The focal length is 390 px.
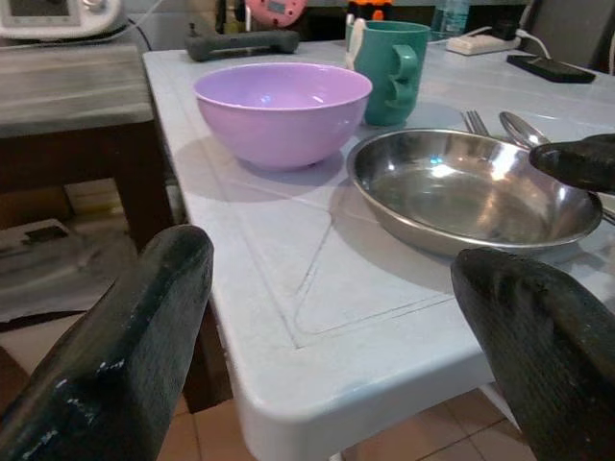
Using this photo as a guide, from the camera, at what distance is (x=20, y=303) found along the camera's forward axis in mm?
810

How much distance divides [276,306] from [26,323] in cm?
86.0

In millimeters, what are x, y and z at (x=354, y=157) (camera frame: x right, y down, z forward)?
(29, -50, 276)

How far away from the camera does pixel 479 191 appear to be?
29.1 cm

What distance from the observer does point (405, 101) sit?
1.200 ft

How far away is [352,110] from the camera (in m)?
0.271

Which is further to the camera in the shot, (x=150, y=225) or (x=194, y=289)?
(x=150, y=225)

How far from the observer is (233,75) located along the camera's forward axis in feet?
1.148

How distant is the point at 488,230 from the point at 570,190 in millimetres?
62

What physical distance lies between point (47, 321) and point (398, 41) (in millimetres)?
878

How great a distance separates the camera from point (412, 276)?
0.716 feet

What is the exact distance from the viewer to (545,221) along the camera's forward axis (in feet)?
0.846

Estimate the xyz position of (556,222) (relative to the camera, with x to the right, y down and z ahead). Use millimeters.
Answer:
(156, -4, 250)

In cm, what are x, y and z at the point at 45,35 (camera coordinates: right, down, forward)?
(-46.5, -33.7, 68.1)

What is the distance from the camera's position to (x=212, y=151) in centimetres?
35.2

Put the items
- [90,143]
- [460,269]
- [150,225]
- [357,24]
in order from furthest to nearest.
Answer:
[150,225] → [90,143] → [357,24] → [460,269]

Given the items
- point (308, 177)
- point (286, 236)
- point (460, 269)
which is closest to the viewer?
point (460, 269)

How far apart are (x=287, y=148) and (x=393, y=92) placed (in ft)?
0.470

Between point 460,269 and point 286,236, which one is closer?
point 460,269

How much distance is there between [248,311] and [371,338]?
0.203 ft

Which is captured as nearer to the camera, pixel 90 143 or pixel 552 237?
pixel 552 237

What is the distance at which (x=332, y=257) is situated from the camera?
0.230 m

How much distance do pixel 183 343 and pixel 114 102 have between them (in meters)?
0.471
